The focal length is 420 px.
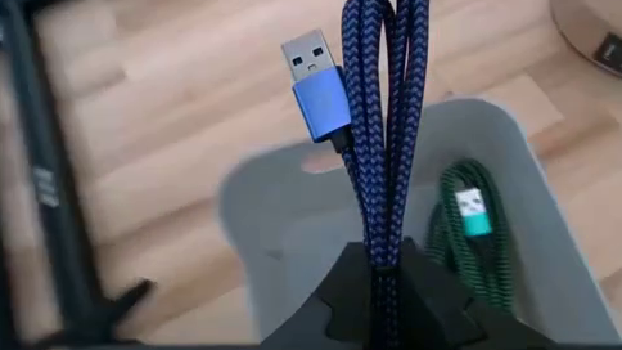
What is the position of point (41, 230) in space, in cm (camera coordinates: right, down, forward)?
(-17.2, 3.6, 27.9)

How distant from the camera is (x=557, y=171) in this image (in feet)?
0.825

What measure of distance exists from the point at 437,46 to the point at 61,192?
0.279 meters

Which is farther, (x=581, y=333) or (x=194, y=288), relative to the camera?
(x=194, y=288)

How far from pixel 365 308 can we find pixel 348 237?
18.5cm

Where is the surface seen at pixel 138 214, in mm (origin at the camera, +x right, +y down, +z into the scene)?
(-116, 27, 290)

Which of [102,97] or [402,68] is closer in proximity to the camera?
[402,68]

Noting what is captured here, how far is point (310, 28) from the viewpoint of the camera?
328 millimetres

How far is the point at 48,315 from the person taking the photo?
0.874 ft

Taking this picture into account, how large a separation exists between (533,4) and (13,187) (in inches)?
15.77

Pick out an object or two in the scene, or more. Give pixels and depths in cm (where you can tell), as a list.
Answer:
- blue braided USB cable (383,112)
- grey bin (266,209): 22.5 cm
- green cable (477,233)

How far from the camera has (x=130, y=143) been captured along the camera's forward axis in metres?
0.314

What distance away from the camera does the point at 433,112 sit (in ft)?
0.653

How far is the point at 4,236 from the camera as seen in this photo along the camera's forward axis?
295 millimetres

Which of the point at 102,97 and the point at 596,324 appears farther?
the point at 102,97

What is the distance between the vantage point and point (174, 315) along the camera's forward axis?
25.8cm

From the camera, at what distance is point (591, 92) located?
0.268 m

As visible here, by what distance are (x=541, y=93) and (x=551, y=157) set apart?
4.8 cm
